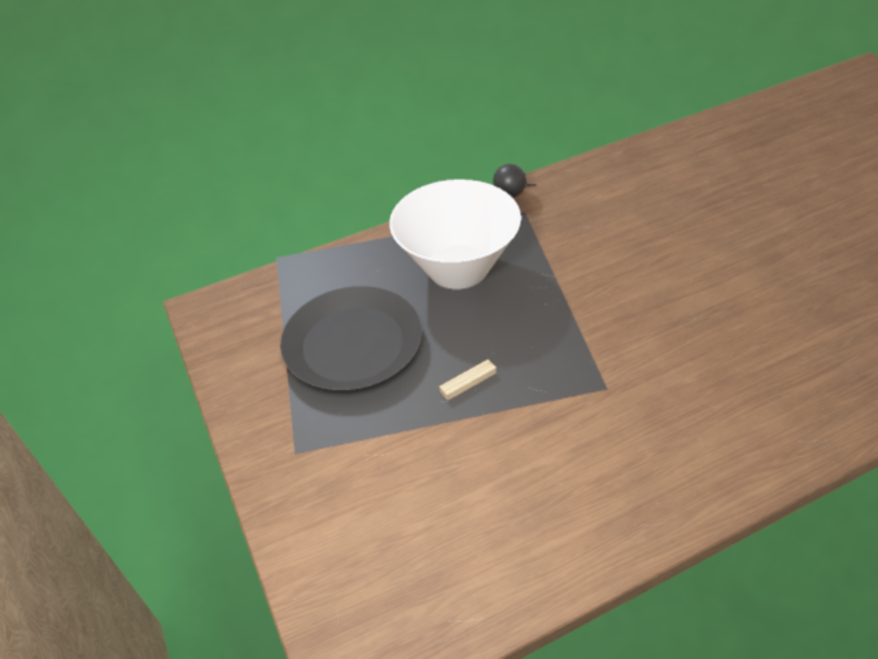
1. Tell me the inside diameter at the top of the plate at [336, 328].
Approximately 19.6 centimeters.
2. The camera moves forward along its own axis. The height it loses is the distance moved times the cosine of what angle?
Approximately 44 degrees.
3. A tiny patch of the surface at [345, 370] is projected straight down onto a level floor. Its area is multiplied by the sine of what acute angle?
Approximately 90 degrees.
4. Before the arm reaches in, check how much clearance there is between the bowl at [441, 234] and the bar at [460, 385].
Approximately 13.6 centimeters.
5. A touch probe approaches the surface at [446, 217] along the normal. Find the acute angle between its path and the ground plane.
Approximately 27 degrees.
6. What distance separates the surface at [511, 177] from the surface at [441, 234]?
Approximately 16.1 centimeters.
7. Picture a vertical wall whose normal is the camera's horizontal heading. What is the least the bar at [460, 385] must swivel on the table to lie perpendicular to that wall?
Approximately 60 degrees.
